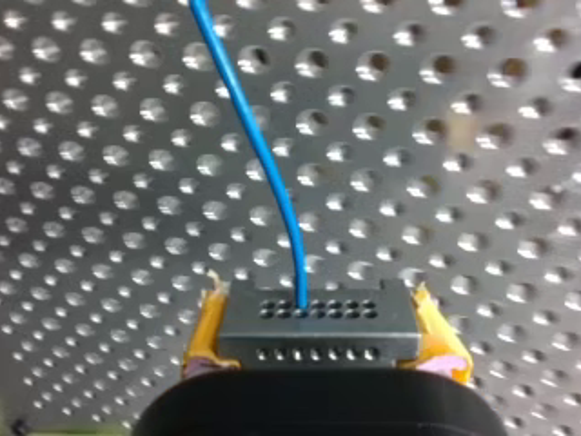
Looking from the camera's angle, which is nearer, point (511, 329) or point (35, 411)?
point (511, 329)

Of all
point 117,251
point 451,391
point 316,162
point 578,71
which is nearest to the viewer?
point 451,391

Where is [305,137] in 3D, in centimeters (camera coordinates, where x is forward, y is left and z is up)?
(19.3, -0.5, 2.8)

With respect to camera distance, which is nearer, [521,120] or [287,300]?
[287,300]

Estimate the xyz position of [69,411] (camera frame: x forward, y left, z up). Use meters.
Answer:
(0.330, 0.132, -0.116)

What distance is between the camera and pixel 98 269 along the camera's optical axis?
259 millimetres

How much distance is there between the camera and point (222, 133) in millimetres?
202

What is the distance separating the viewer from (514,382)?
0.222 meters

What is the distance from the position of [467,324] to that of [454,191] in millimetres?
60

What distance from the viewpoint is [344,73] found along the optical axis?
0.178 m

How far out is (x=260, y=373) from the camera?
0.084 m

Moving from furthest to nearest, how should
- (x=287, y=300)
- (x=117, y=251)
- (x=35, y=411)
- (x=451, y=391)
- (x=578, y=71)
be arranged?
(x=35, y=411) → (x=117, y=251) → (x=578, y=71) → (x=287, y=300) → (x=451, y=391)

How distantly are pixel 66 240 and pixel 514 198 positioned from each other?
0.628 ft

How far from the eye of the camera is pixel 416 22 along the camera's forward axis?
0.537 feet

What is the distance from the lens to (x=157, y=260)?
0.246 meters

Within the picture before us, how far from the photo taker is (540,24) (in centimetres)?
15.5

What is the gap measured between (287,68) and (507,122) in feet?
0.238

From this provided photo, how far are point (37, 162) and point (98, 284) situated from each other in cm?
6.3

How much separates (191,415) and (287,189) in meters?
0.135

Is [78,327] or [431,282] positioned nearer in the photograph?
[431,282]

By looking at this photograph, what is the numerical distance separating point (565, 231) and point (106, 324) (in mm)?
212

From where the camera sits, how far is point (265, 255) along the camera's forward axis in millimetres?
226

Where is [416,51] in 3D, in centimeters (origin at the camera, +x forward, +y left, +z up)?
(16.8, -3.9, 5.1)
